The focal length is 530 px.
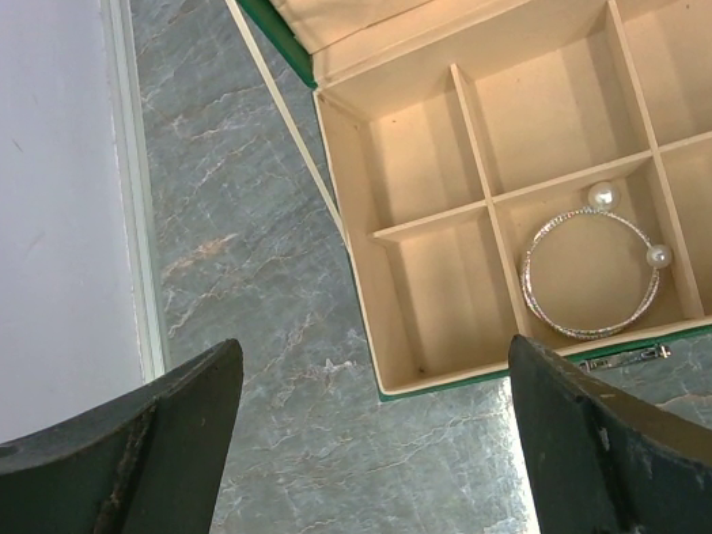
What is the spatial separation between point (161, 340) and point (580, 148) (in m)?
0.31

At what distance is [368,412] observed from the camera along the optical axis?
324 mm

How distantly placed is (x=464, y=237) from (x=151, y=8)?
1.022ft

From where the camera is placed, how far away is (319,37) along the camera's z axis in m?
0.29

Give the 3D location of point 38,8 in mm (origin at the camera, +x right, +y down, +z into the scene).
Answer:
(-251, -205, 437)

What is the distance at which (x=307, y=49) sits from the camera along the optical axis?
0.29 m

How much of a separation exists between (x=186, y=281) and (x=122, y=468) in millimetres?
318

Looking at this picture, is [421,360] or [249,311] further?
[249,311]

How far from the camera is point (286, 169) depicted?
36.3 cm

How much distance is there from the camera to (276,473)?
0.34 m

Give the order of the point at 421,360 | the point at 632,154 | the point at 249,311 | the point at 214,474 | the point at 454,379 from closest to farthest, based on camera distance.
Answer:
the point at 214,474
the point at 454,379
the point at 632,154
the point at 421,360
the point at 249,311

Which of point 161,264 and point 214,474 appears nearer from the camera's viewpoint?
point 214,474

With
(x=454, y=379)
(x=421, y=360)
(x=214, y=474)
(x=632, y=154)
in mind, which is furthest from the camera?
(x=421, y=360)

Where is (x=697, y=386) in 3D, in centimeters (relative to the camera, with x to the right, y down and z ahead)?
(17.2, 6.0, 25.6)

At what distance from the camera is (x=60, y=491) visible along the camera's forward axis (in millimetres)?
67

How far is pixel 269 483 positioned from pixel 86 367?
16.8cm

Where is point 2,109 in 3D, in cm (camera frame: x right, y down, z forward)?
(-25.0, -11.1, 38.9)

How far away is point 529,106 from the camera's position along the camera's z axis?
29.7 cm

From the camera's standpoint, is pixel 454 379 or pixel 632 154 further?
pixel 632 154

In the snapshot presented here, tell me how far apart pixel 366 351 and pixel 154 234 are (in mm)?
190

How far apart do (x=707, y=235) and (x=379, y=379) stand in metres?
0.18

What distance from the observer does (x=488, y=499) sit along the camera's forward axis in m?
0.29

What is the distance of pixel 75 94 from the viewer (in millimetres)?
451
